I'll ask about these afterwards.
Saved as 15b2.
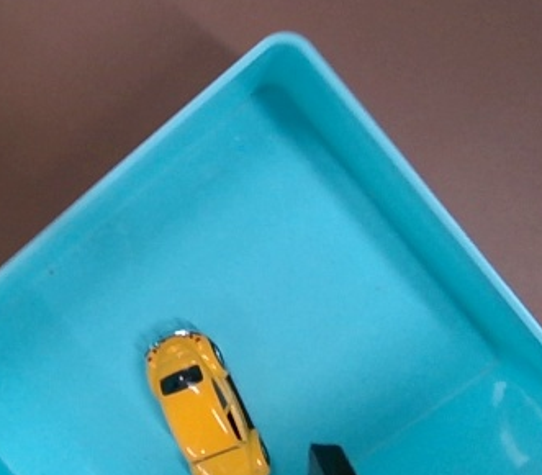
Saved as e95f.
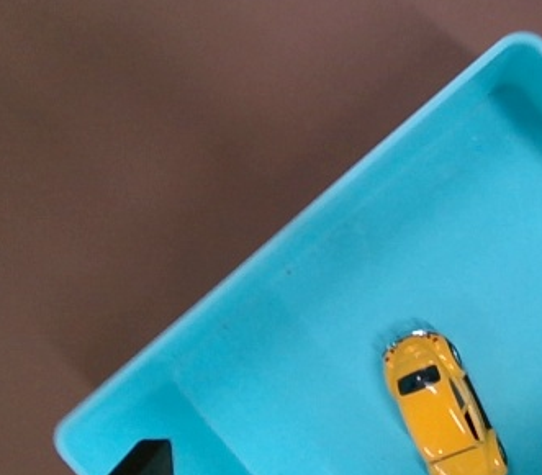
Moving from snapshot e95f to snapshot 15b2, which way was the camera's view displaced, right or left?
right
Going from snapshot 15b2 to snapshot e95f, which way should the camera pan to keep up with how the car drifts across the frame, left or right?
right
